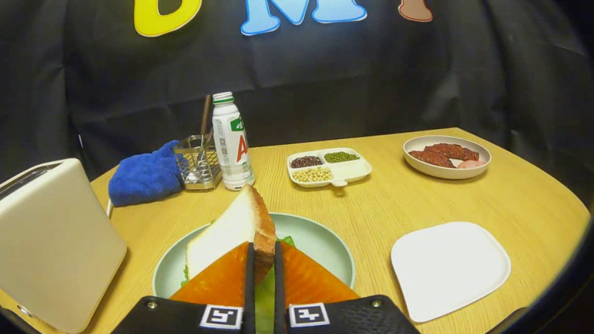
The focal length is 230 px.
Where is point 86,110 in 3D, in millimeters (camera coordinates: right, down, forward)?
(-838, -246, 626)

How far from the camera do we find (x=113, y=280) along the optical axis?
0.195m

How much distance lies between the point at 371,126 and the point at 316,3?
0.429 metres

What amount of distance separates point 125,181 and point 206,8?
0.599m

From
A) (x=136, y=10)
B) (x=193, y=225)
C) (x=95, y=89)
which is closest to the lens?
(x=193, y=225)

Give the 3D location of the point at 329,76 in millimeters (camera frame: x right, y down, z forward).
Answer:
(93, -274, 580)

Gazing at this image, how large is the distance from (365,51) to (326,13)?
16.1 centimetres

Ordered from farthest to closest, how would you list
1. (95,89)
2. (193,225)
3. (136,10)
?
1. (95,89)
2. (136,10)
3. (193,225)

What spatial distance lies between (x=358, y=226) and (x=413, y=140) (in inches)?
12.81

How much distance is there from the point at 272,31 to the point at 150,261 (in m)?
0.651

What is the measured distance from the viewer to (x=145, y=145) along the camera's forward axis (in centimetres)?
69.3

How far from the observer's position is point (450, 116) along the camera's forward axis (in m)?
0.624

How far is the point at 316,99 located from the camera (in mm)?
610

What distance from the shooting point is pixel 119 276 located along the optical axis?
205 mm

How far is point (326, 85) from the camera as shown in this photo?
59.1 centimetres

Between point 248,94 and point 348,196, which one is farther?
point 248,94

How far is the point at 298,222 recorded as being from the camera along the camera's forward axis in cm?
29.0

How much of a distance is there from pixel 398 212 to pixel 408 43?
21.49 inches

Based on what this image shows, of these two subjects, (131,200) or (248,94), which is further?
(248,94)

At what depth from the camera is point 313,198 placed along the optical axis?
1.285ft

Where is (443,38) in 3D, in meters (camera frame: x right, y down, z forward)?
(0.480, -0.437, 0.510)

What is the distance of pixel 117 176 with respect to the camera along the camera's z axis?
37.9 cm

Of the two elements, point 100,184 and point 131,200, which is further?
point 100,184
